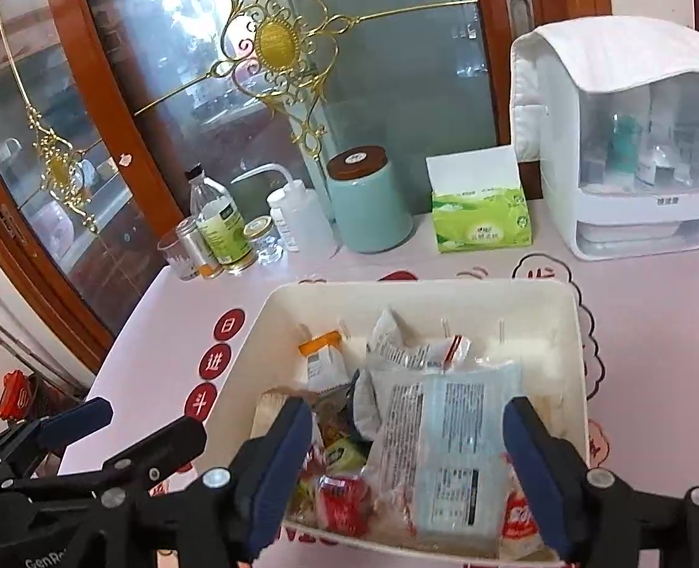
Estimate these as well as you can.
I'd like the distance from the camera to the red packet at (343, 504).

~22.2 cm.

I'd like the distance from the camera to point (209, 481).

~7.7 cm.

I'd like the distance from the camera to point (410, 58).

~46.6 cm.

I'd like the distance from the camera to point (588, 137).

~30.7 cm.

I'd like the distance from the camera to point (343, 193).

~49.9 cm.

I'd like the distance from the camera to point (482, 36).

~42.2 cm.

